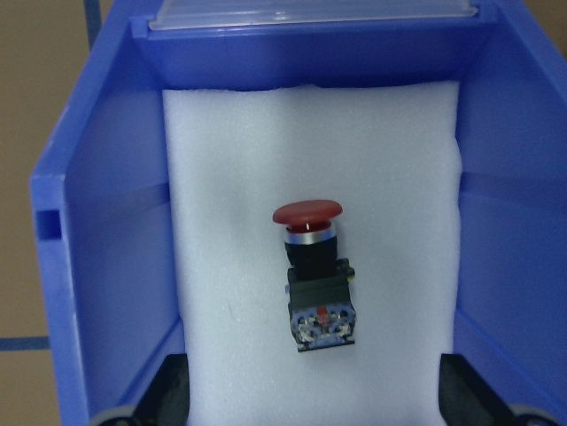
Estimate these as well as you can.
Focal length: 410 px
the red button at <304, 216> from fingertips, gripper axes (cm; positive means right and down and forward)	(-0.3, -5.0, 5.6)
